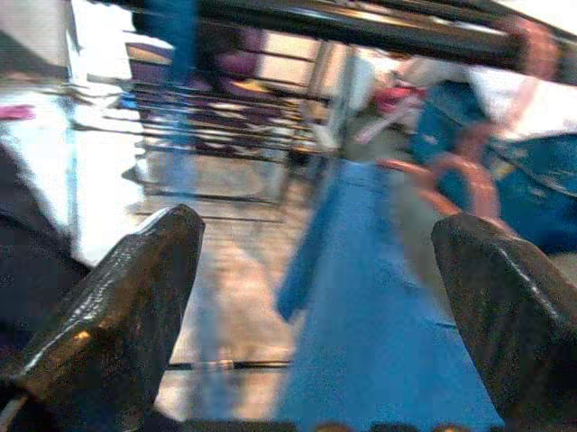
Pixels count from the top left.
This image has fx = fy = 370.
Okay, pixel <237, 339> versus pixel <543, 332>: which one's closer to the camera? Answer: Pixel <543, 332>, I think.
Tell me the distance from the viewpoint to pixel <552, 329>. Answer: 60mm, roughly.
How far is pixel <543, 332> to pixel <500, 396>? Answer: About 22mm apart.
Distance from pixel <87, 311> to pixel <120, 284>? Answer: That's roughly 7mm.
